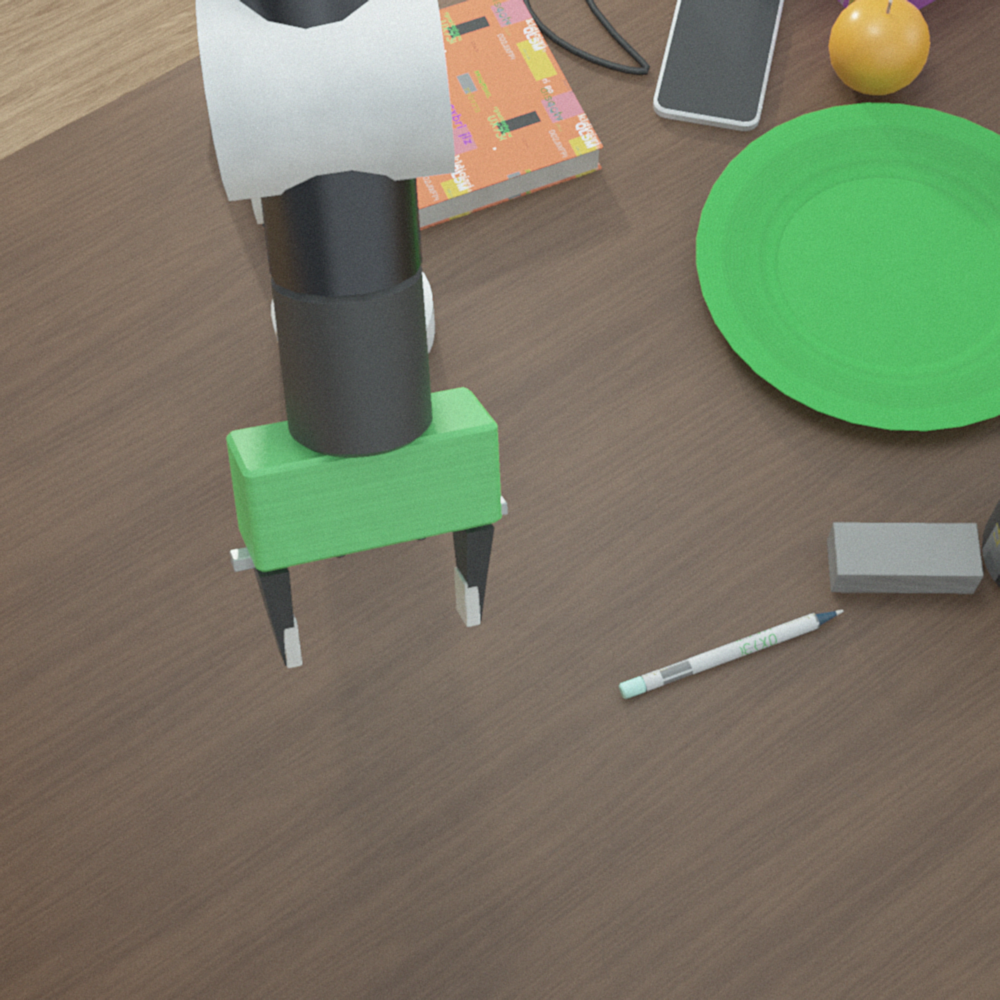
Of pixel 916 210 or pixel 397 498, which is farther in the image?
pixel 916 210

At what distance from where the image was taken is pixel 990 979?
0.862 m

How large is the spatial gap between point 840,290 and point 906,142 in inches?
4.84

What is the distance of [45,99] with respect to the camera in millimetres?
2037

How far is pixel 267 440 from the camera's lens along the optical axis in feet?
2.163

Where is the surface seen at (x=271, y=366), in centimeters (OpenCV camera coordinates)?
(-14.2, -8.3, 103.8)

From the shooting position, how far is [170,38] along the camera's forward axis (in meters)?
2.078

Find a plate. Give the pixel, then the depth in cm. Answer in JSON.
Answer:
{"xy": [863, 264], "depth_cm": 106.1}

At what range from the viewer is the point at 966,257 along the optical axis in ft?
3.486

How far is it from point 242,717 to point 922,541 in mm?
396

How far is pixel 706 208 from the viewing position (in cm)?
106.9

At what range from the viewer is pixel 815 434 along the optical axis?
1.010 metres

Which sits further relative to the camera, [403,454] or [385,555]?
[385,555]

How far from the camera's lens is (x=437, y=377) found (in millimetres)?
1032

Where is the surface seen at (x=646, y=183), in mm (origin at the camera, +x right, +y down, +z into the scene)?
(96, -208, 1098)

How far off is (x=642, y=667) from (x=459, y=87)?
1.368 feet

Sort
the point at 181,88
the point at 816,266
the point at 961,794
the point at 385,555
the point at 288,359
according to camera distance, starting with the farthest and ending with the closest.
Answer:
the point at 181,88, the point at 816,266, the point at 385,555, the point at 961,794, the point at 288,359

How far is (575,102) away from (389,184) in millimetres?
535
